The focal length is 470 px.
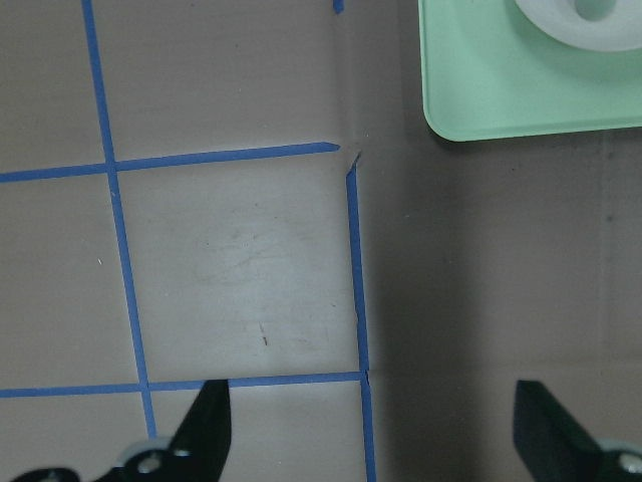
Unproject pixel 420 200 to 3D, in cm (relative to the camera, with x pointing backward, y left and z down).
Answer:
(-46.3, -9.0, -4.0)

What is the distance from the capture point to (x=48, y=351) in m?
0.518

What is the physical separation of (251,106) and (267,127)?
0.081 ft

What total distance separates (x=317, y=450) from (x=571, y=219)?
36.0 cm

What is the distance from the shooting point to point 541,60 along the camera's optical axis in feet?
1.413

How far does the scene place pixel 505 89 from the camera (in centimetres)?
43.7

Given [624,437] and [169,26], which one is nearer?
[169,26]

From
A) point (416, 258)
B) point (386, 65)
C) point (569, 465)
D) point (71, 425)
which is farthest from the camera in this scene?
point (71, 425)

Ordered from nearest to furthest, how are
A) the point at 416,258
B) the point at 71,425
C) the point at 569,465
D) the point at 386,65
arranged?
the point at 569,465
the point at 386,65
the point at 416,258
the point at 71,425

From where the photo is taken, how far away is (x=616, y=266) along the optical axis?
1.513ft

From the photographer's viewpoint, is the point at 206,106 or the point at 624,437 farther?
the point at 624,437

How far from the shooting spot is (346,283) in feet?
1.581

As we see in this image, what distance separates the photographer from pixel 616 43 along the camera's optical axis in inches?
16.69

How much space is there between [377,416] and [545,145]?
32.5 centimetres

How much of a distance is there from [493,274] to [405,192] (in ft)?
0.397

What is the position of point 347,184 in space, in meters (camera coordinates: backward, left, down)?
(-0.464, -0.018, -0.056)

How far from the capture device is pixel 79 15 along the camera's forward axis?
452mm

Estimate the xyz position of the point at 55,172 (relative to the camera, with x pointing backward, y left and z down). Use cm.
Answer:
(-48.1, 28.1, -7.0)

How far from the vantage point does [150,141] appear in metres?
0.469

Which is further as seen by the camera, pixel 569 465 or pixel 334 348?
pixel 334 348

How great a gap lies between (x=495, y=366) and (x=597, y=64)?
306 mm

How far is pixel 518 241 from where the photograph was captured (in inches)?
18.25

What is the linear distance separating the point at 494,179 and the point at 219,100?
27.8cm
